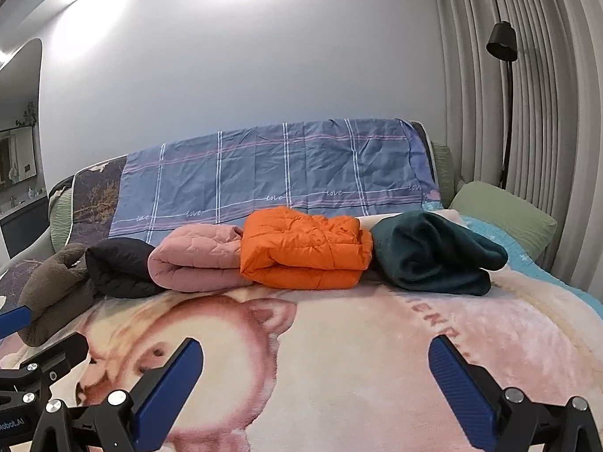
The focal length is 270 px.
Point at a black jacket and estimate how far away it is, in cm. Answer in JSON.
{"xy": [120, 268], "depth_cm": 45.8}
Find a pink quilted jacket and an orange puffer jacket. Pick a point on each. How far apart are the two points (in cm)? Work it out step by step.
Pink quilted jacket: at (198, 259), depth ≈ 47.5 cm
Orange puffer jacket: at (306, 250), depth ≈ 45.6 cm
Offset across the image ≈ 20.5 cm
Depth offset = 47.5 − 45.6 = 1.9 cm
Straight-line distance = √(offset across the image² + depth offset²) = √(20.5² + 1.9²) = 20.6 cm
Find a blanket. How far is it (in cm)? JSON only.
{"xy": [366, 416], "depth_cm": 25.4}
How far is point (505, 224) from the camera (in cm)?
79.4
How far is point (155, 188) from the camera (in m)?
1.078
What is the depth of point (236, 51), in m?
1.072
